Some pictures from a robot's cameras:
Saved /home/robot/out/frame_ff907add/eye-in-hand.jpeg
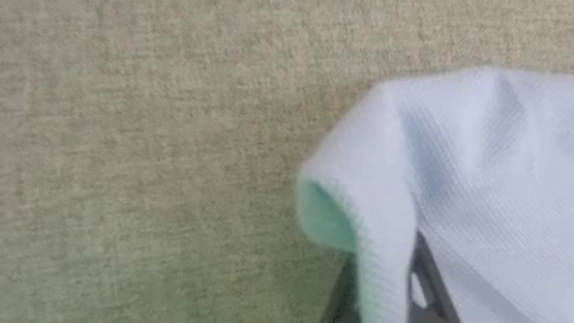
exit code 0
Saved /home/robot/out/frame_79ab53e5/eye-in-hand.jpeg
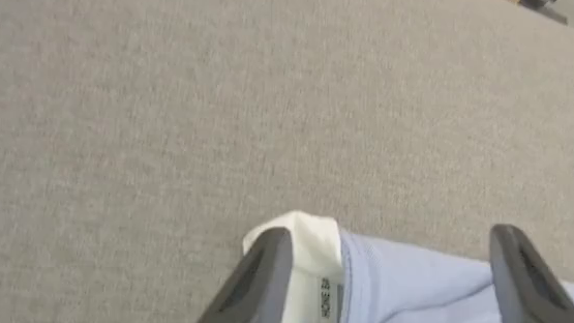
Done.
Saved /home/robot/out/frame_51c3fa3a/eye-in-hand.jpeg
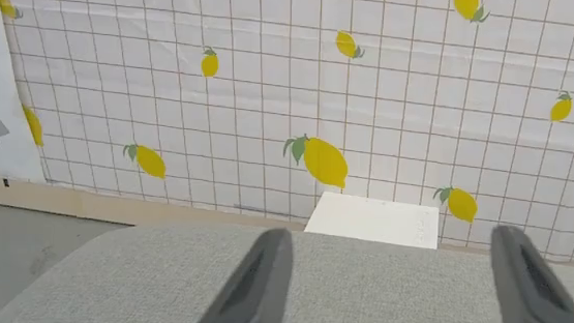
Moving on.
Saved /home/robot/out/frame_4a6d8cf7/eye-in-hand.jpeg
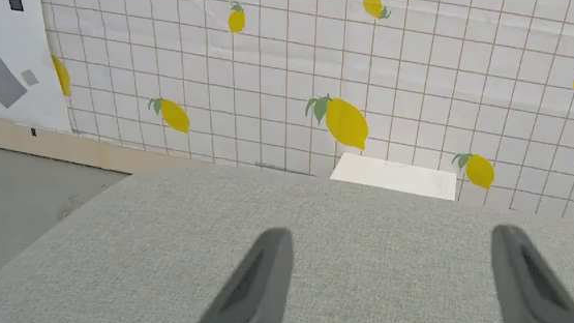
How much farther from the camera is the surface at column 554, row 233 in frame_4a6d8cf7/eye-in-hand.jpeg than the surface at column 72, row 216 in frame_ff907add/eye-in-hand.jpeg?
0.268 m.
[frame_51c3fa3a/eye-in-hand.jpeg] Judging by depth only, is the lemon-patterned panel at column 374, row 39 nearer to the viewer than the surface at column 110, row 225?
Yes.
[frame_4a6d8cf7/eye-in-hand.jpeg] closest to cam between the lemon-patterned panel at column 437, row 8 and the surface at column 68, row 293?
The surface at column 68, row 293.
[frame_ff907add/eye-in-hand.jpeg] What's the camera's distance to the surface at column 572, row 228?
0.115 m.
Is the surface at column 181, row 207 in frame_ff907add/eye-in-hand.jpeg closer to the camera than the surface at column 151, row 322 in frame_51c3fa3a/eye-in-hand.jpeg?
Yes.
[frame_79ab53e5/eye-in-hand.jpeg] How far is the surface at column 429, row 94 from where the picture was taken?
0.325 m.
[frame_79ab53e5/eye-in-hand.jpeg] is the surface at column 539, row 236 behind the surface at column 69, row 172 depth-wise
Yes.
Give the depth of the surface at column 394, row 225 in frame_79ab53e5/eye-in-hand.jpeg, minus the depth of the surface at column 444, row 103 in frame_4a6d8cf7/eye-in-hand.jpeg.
-0.598 m.
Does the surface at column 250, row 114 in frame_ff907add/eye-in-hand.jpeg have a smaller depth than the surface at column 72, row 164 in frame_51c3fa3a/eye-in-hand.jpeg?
Yes.
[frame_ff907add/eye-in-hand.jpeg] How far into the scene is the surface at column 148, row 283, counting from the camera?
0.107 m.
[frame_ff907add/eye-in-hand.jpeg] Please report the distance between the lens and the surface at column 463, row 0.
0.121 m.
